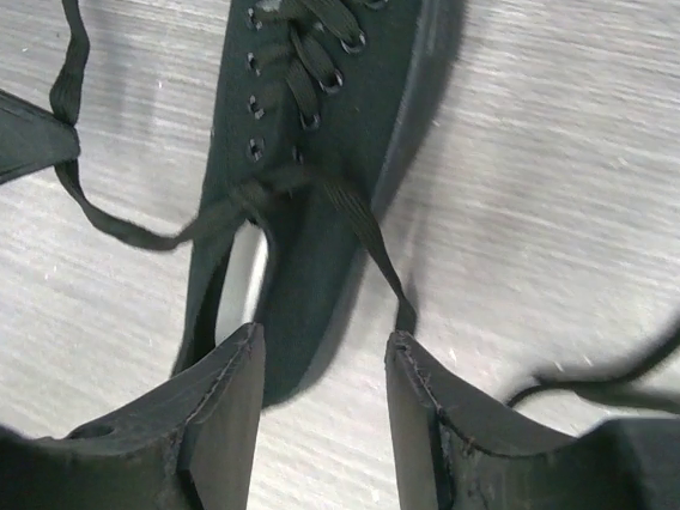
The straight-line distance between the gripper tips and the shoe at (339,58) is 11 centimeters.
